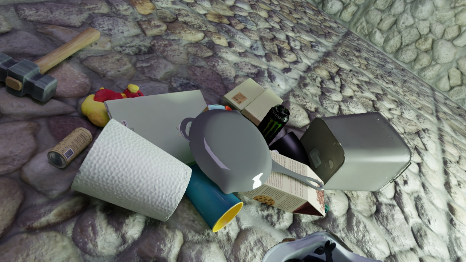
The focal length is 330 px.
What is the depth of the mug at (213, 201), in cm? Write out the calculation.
Edges: (189, 166), (240, 210)
True span ≈ 13.1 cm
Span in the image = √((240 - 189)² + (210 - 166)²) = 67 px
Depth = focal length · true span / span in the image = 330 · 13.1 / 67 = 64.5 cm
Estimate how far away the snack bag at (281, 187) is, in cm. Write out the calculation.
Edges: (238, 193), (325, 215)
True span ≈ 20.6 cm
Span in the image = √((325 - 238)² + (215 - 193)²) = 90 px
Depth = focal length · true span / span in the image = 330 · 20.6 / 90 = 75.5 cm
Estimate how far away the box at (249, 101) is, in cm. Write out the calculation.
Edges: (223, 97), (282, 101)
True span ≈ 17.6 cm
Span in the image = √((282 - 223)² + (101 - 97)²) = 59 px
Depth = focal length · true span / span in the image = 330 · 17.6 / 59 = 98.4 cm
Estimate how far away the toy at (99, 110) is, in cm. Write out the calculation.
Edges: (89, 120), (135, 84)
True span ≈ 12.6 cm
Span in the image = √((135 - 89)² + (120 - 84)²) = 58 px
Depth = focal length · true span / span in the image = 330 · 12.6 / 58 = 71.7 cm
